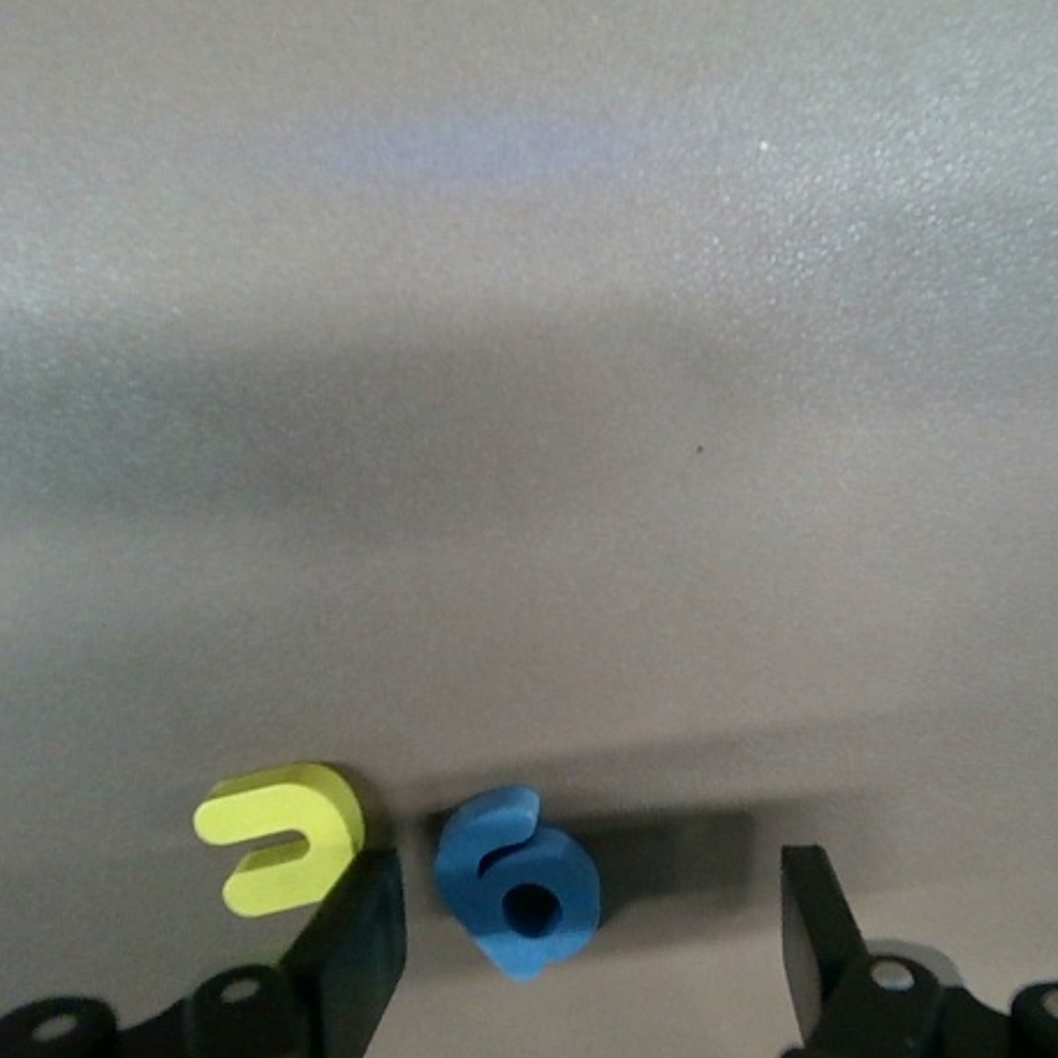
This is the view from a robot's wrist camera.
In the real world, the longest dimension of the blue letter is about 1.3 inches.
To grasp the blue letter, the gripper must open about 1.0 inches.
In camera coordinates, the blue letter has a depth of 6.1 inches.
